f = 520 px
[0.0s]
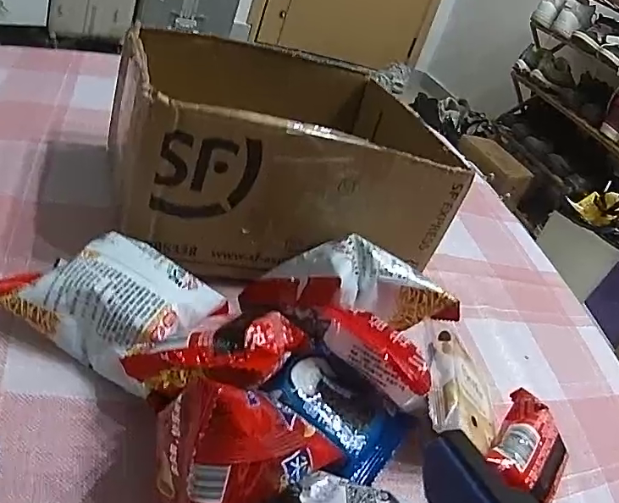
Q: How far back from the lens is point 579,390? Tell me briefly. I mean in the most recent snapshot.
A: Somewhere near 468mm.
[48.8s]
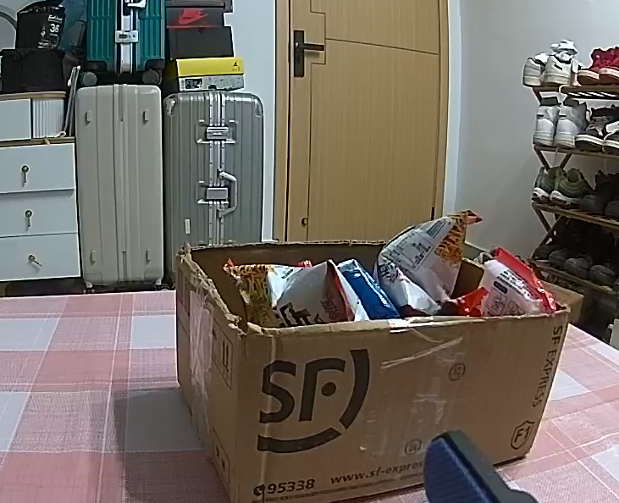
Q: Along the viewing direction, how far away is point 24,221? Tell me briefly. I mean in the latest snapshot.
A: About 1832mm.
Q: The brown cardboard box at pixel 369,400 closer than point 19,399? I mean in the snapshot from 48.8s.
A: Yes.
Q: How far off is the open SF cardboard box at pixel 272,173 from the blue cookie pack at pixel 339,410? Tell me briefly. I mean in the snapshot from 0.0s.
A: Approximately 157mm.
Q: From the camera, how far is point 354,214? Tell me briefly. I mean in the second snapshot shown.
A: 2985mm.
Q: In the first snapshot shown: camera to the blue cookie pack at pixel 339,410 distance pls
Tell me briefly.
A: 293mm or so.
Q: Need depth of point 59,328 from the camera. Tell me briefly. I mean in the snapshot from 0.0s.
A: Around 284mm.
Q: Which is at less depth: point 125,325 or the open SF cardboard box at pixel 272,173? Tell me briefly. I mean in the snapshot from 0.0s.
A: That would be point 125,325.
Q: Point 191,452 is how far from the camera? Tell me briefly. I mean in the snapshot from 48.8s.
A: About 360mm.
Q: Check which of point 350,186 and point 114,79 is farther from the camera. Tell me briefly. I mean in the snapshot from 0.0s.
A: It's point 114,79.
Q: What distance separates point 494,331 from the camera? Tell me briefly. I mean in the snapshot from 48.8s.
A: Roughly 301mm.
